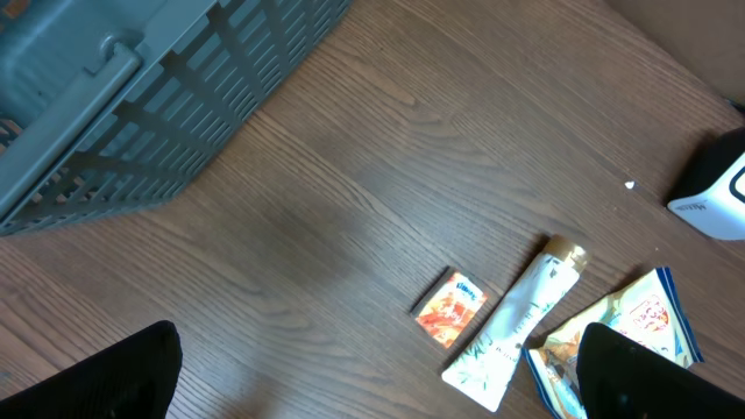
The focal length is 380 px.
Query: Which ways, and how much each, should the gripper shift so its fingertips land on the basket at (x=133, y=91)?
Result: 13.0cm left, 4.1cm up and 14.0cm forward in the hand's frame.
